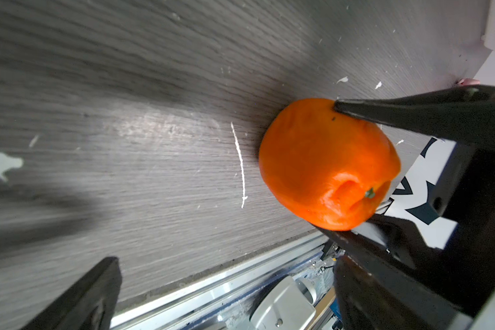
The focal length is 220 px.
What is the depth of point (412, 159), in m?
0.537
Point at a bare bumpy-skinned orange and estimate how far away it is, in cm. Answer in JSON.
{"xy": [329, 158], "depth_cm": 10.7}
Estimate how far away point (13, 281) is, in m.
0.095
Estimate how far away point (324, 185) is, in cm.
10.7
